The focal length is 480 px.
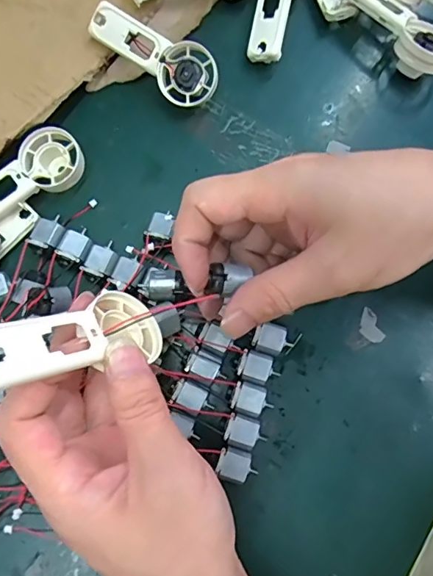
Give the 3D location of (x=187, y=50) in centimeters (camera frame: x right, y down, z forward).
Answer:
(-2.0, -16.0, 32.0)

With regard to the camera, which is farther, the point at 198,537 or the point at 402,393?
the point at 402,393

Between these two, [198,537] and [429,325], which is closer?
[198,537]

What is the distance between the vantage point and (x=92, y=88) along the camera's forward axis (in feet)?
1.130

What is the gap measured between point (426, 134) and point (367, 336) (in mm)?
154

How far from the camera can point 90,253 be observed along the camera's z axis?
306 mm

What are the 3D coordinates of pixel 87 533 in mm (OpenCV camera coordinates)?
(-49, 94, 183)

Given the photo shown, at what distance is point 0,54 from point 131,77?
0.088 metres

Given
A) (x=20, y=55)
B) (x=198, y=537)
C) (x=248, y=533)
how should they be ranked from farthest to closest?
(x=20, y=55)
(x=248, y=533)
(x=198, y=537)

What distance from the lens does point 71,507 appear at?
0.606 feet

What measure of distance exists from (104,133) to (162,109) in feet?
0.148

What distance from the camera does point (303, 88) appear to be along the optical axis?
0.347 meters

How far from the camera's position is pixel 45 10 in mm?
335

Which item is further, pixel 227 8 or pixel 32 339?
pixel 227 8

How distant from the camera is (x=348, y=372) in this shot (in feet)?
1.015

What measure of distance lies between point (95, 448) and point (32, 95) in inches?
9.33

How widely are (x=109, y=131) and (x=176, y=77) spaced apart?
0.194 ft

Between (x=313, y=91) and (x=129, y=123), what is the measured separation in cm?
13.5

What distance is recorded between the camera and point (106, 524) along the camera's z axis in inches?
7.16

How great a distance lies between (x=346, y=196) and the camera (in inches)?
7.67

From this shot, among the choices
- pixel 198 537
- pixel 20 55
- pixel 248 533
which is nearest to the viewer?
pixel 198 537

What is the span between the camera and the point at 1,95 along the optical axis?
318 mm

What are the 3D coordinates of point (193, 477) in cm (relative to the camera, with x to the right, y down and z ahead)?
(-0.9, 7.4, 18.8)
